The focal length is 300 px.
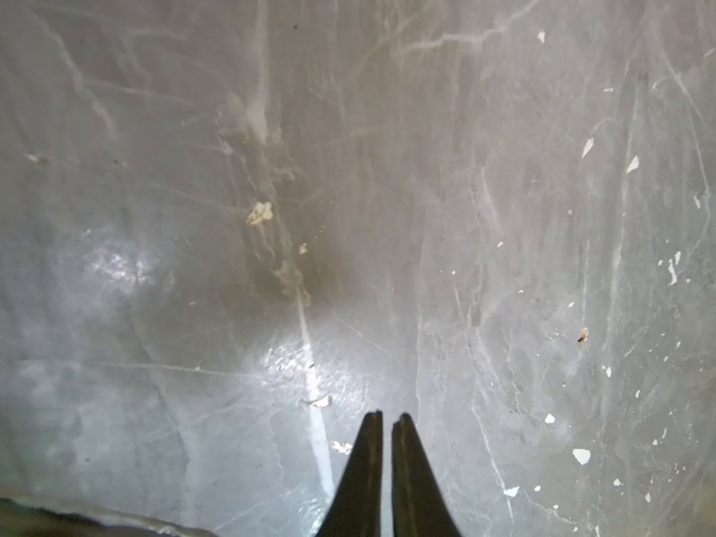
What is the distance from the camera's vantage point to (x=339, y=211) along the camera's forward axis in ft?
0.39

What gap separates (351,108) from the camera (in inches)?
4.38

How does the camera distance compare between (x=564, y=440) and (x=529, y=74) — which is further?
(x=564, y=440)

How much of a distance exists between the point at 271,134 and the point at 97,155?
0.05 meters

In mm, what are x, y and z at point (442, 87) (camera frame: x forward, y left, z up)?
(120, -35, 70)

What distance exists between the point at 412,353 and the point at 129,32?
0.488 ft

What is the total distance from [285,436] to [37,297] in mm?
96

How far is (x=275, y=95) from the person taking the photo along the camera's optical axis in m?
0.10

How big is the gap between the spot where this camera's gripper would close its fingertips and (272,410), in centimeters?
5.7

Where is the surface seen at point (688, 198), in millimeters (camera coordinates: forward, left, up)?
(191, -233, 47)

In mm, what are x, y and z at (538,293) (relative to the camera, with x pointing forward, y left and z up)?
(166, -104, -13)

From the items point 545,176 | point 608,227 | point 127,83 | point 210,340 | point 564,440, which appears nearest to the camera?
point 127,83

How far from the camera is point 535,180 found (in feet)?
0.48

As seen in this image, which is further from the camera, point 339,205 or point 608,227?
point 608,227

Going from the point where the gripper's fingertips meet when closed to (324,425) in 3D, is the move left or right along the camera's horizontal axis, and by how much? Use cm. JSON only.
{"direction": "left", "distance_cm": 2.3}

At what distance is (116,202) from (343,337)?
0.09 metres

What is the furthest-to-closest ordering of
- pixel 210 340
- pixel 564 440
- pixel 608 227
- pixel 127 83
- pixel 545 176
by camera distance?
pixel 564 440 → pixel 608 227 → pixel 545 176 → pixel 210 340 → pixel 127 83

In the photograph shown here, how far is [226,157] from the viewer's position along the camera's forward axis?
104mm

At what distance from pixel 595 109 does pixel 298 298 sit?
0.18 metres

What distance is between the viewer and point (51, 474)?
112mm

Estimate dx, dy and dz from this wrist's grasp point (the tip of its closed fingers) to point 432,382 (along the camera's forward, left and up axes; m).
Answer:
(0.060, -0.031, -0.008)

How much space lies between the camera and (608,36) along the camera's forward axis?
13.9 centimetres

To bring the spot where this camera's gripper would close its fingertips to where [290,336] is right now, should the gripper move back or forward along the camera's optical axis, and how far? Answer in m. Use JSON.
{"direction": "forward", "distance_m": 0.030}

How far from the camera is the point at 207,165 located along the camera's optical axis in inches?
4.04

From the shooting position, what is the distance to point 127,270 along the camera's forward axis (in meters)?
0.10

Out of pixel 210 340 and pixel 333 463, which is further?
pixel 333 463

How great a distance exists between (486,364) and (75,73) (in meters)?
0.20
